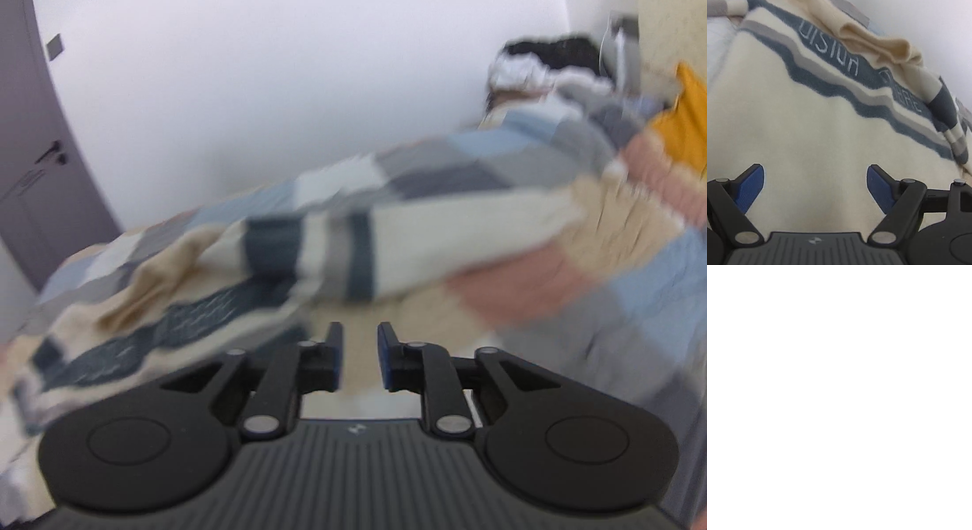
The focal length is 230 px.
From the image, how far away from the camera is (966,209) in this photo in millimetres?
82

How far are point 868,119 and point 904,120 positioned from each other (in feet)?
0.354

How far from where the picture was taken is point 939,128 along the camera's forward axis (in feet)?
1.635

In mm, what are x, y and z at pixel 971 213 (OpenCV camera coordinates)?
(47, 29, 70)

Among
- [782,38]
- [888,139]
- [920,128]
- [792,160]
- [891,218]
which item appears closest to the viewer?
[891,218]

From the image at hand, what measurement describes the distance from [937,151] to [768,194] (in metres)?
0.354

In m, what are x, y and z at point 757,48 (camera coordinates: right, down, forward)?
(-0.090, -0.093, 0.239)

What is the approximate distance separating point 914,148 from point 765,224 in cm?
28.0

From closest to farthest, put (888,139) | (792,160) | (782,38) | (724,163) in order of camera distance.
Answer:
(724,163), (792,160), (782,38), (888,139)

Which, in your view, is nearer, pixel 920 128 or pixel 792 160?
pixel 792 160

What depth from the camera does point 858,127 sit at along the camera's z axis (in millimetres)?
303

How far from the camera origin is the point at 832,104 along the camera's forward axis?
0.963 feet

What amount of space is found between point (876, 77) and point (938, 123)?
201 millimetres

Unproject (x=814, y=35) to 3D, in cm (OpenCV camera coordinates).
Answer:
(-3.9, -16.1, 36.3)

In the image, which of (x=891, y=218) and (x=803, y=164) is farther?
(x=803, y=164)

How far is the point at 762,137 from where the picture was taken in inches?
7.87

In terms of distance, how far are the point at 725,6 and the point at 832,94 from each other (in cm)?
19.8

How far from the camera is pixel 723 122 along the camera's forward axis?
6.97 inches

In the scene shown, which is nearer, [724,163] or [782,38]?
[724,163]

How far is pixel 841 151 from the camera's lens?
260 millimetres

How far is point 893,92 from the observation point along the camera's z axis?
1.445 feet

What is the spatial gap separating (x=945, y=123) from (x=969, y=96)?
103.2 centimetres

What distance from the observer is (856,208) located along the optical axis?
227 mm
